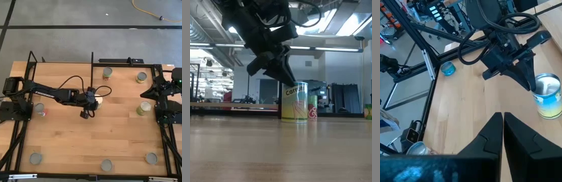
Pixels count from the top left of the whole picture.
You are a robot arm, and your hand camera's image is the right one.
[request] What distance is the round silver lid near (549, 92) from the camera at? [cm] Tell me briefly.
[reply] Looking through the camera, the round silver lid near (549, 92) is about 35.8 centimeters away.
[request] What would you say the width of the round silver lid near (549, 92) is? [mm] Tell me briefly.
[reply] To grasp the round silver lid near (549, 92), the gripper must open about 51 millimeters.
